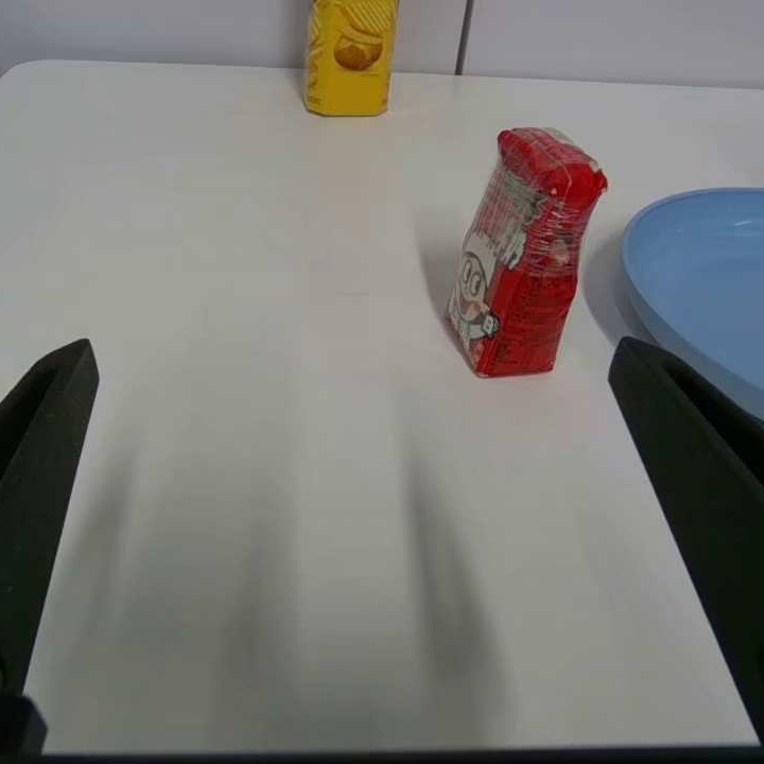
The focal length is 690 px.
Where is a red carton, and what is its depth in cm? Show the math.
Position in the image: (510, 298)
Edge pixels: (487, 376), (559, 133)
Apparent size = √((559 − 487)² + (376 − 133)²) = 253 px
Real size ≈ 9.5 cm
Depth = focal length × real size / apparent size = 690 × 9.5 / 253 = 25.9 cm
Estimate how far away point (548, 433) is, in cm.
26.1
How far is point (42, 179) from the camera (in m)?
0.41
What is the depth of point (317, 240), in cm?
36.6
